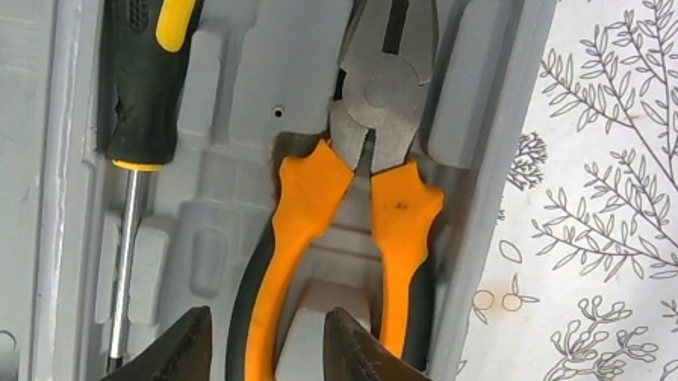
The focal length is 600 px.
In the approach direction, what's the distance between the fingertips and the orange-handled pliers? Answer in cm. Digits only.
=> 6
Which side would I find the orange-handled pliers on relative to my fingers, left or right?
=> right
